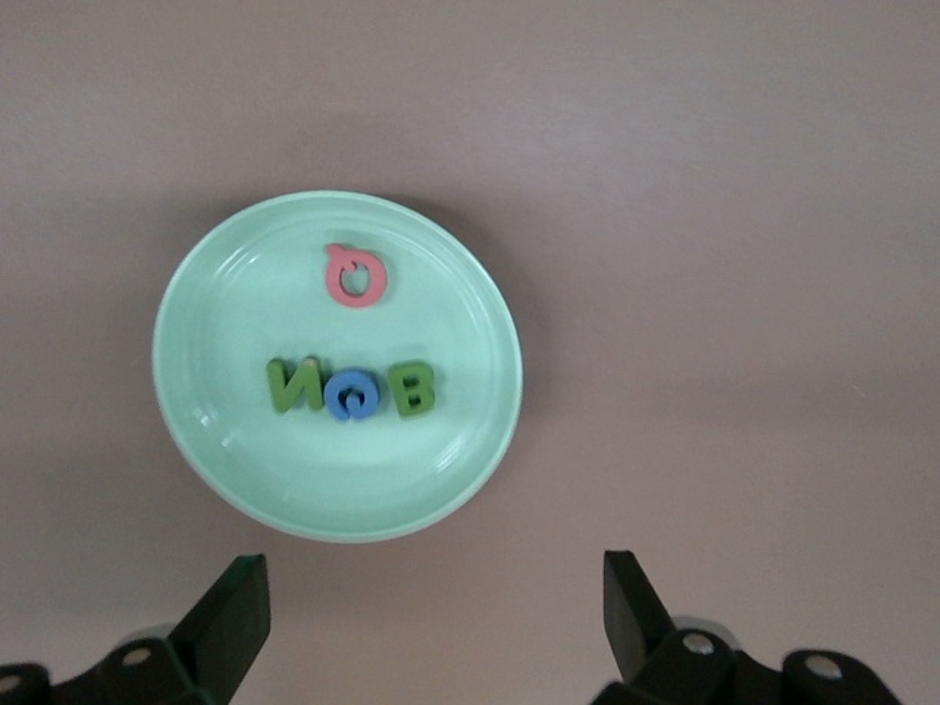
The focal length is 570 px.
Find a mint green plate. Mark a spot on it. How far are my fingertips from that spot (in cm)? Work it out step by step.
Where the fingertips would meet: at (436, 561), depth ≈ 16.4 cm
Mint green plate: at (246, 301), depth ≈ 31.3 cm
Ahead = object depth - fingertip depth = 31.3 - 16.4 = 14.9 cm
Right of the fingertips ≈ -11.5 cm
Down from the fingertips ≈ -8.9 cm
Distance = sqrt(ahead^2 + right^2 + down^2) = sqrt(14.9^2 + (-11.5)^2 + (-8.9)^2) = 20.8 cm
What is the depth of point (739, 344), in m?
0.33
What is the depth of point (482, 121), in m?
0.29
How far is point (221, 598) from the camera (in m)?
0.12
